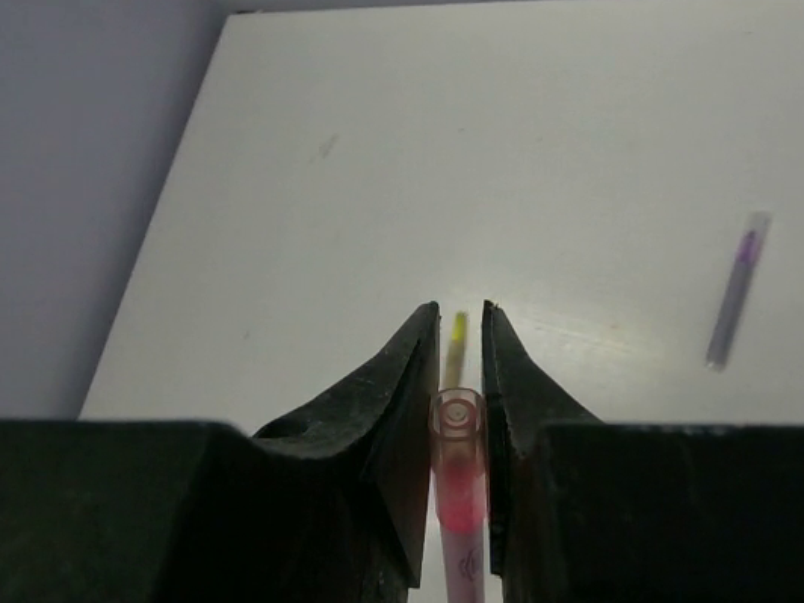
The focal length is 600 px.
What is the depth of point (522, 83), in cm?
55.9
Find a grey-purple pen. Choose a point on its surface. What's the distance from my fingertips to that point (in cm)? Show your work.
Where the fingertips would meet: pixel (460, 320), depth ≈ 14.9 cm
Grey-purple pen: pixel (750, 248), depth ≈ 43.6 cm
Forward = object depth − fingertip depth = 43.6 − 14.9 = 28.7 cm
Right of the fingertips ≈ 20.3 cm
Down from the fingertips ≈ -1.7 cm
Distance = √(forward² + right² + down²) = √(28.7² + 20.3² + (-1.7)²) = 35.2 cm
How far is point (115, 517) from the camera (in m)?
0.032
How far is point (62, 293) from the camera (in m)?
0.692
